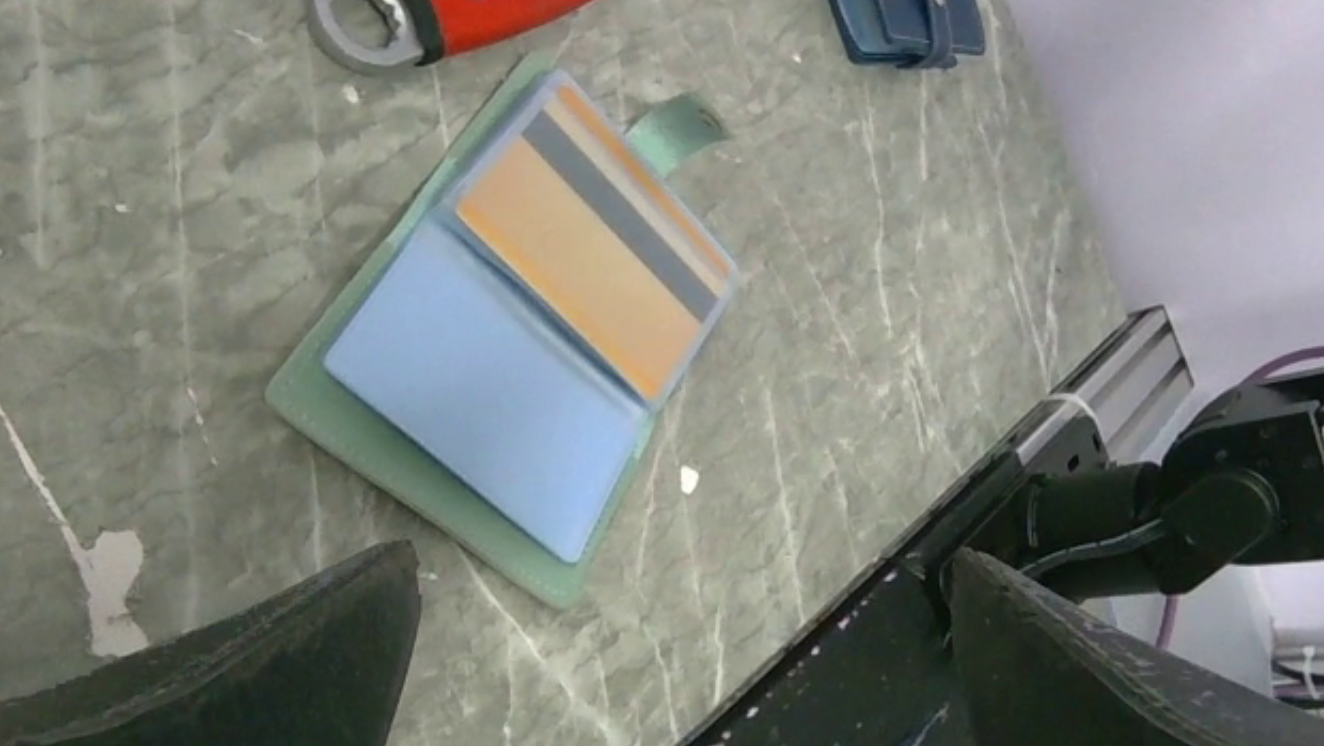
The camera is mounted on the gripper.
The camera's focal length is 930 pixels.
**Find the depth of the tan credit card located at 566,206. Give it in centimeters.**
The distance from the camera to the tan credit card located at 566,206 is 28.9 centimeters.

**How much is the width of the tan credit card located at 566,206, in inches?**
Side to side, the width of the tan credit card located at 566,206 is about 3.4 inches.

